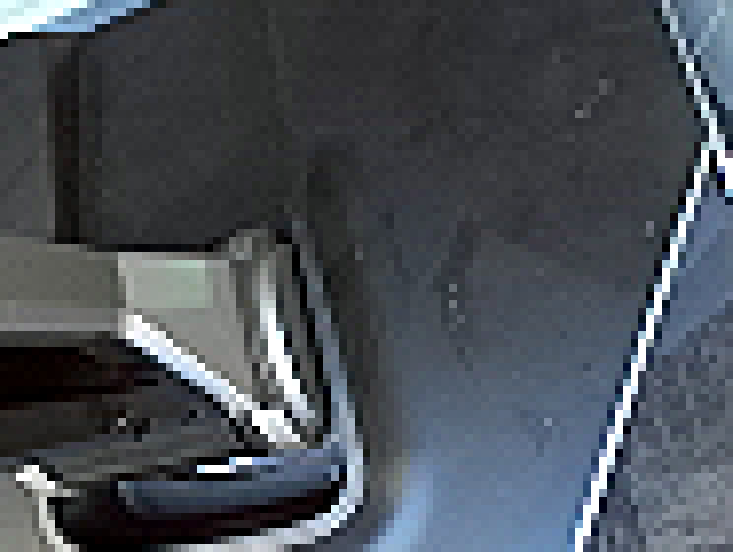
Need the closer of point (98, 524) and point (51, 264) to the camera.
Point (51, 264).

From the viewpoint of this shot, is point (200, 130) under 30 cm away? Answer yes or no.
No.

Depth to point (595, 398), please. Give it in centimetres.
37.3 cm.

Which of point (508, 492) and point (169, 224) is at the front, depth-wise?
Point (508, 492).

